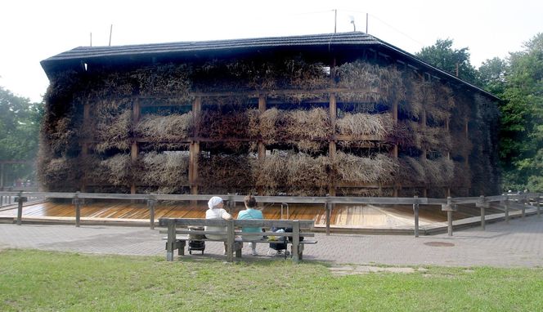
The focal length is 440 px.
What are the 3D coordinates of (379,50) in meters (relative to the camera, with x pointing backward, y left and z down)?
(-16.34, -3.98, -3.92)

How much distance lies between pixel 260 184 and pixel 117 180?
18.8ft

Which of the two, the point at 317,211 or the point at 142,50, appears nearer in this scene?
the point at 317,211

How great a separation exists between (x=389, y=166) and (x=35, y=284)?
1191cm

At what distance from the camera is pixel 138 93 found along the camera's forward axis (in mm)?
17719

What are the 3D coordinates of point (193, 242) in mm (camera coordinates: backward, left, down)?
(-8734, 1545, 1723)

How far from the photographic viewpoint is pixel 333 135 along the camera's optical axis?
1566 cm

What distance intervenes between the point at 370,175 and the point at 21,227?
11374mm

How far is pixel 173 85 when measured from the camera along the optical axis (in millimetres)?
17266

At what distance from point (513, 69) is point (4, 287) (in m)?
46.9

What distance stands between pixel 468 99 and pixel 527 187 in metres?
14.6

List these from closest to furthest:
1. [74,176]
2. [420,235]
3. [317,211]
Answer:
[420,235] < [317,211] < [74,176]

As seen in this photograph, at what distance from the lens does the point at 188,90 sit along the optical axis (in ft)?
56.6

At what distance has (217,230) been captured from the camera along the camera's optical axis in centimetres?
846

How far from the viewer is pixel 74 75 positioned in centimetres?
1848

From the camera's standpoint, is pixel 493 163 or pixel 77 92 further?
pixel 493 163

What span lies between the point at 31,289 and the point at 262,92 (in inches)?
469

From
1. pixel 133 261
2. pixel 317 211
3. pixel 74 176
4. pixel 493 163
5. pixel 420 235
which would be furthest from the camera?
pixel 493 163

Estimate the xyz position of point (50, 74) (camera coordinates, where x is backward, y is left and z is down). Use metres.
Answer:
(-19.25, 9.65, -3.55)

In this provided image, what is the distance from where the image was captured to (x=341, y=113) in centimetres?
1623

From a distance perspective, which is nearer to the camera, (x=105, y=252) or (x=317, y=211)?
(x=105, y=252)

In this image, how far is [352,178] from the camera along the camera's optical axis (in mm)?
15188

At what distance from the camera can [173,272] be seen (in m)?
7.04
